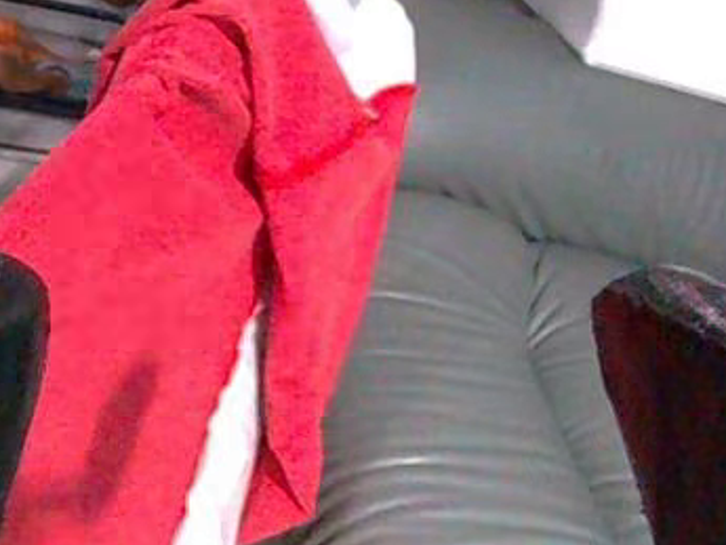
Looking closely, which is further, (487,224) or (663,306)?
(487,224)

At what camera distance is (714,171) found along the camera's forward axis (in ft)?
3.05

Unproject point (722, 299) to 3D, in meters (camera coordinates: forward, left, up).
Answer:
(0.089, -0.035, -0.003)

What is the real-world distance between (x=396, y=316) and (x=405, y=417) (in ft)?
0.33

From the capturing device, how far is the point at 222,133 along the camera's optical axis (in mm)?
242

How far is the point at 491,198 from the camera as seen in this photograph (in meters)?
0.85

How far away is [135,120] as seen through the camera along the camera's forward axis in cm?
21.5

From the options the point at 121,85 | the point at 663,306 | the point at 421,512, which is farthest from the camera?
the point at 421,512

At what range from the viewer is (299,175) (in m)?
0.27

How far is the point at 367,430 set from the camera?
61.8 centimetres

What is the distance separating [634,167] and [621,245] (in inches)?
3.25

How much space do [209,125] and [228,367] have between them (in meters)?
0.09

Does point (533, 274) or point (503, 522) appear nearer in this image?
point (503, 522)

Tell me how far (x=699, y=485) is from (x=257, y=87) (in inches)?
7.29

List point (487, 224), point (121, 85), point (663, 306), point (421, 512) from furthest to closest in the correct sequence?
point (487, 224) → point (421, 512) → point (121, 85) → point (663, 306)

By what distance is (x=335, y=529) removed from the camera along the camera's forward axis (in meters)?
0.58

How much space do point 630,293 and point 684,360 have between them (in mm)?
13

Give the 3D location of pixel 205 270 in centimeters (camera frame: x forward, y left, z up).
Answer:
(25.7, 4.9, 0.1)

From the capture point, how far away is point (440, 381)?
67.0 centimetres

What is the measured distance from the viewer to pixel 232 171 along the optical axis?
0.25 m

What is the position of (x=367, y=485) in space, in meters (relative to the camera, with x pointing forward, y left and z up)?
(0.590, -0.001, -0.145)

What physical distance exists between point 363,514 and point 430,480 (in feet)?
0.17

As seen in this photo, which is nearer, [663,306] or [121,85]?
[663,306]
